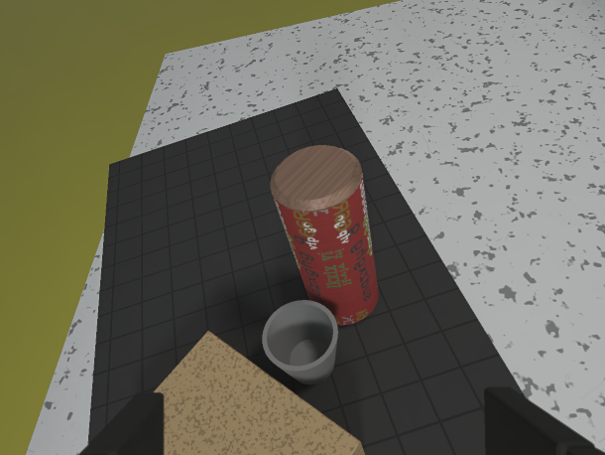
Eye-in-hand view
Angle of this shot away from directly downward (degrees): 42 deg
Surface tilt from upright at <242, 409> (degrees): 90 deg
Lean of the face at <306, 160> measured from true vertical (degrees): 90 deg
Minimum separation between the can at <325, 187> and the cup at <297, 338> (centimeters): 0.6 cm
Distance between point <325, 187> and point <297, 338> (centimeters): 13.1 cm
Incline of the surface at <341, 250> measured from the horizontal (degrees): 90 deg
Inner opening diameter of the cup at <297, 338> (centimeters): 4.4 cm
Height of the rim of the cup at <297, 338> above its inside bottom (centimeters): 3.7 cm
